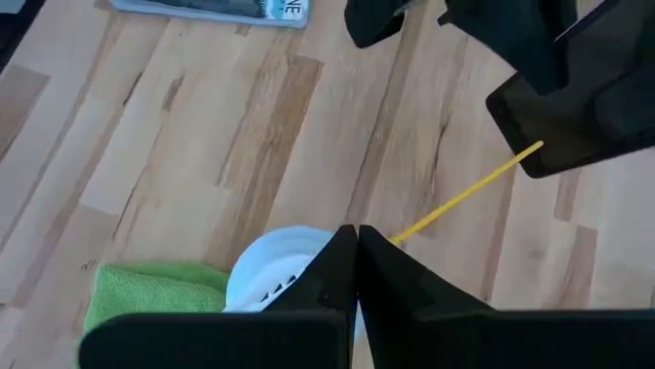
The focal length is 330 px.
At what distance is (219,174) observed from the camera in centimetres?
30.1

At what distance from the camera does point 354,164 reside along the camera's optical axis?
0.302 meters

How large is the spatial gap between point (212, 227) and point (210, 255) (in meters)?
0.025

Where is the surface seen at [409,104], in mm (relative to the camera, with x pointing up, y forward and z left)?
(75, 312, -81)

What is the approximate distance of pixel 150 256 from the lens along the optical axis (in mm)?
289

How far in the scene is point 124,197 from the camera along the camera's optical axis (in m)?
0.298

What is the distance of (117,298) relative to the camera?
26.8 cm

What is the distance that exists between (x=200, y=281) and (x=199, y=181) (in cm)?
8.7

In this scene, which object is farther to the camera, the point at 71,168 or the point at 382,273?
the point at 71,168

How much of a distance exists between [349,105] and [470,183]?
13.1 cm

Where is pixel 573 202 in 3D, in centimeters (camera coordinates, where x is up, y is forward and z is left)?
(-1.7, 29.6, -22.5)

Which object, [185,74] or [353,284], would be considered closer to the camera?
[353,284]

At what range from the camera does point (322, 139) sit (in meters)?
0.306

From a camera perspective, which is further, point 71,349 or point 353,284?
point 71,349

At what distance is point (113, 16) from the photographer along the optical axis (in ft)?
1.076

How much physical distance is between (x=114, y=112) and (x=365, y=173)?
0.797ft

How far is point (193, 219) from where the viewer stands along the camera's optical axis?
11.61 inches
